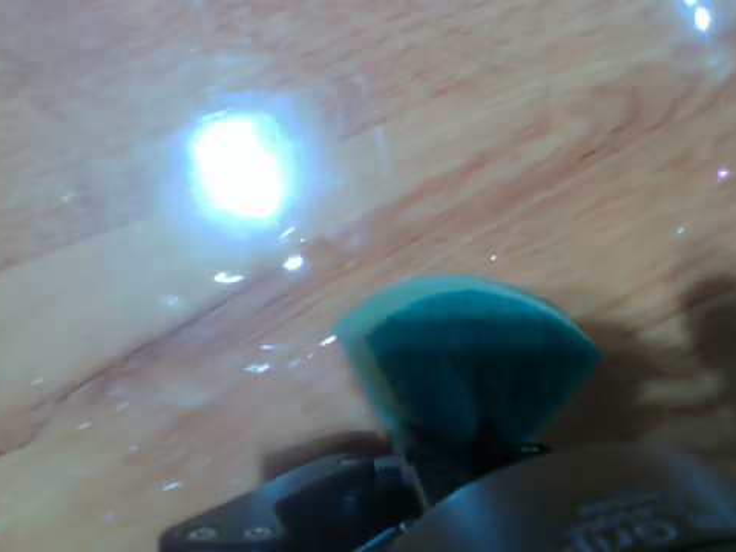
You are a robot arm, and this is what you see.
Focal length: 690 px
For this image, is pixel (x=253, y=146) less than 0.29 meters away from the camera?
Yes.

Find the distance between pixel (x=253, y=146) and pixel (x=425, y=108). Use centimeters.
Best guess: 5.8 centimeters.

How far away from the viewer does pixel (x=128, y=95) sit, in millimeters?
Estimated at 222 millimeters.

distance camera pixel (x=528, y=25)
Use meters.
0.233 meters from the camera.

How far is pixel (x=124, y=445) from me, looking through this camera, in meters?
0.225 meters, roughly.

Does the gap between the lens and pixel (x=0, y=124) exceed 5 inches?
Yes.

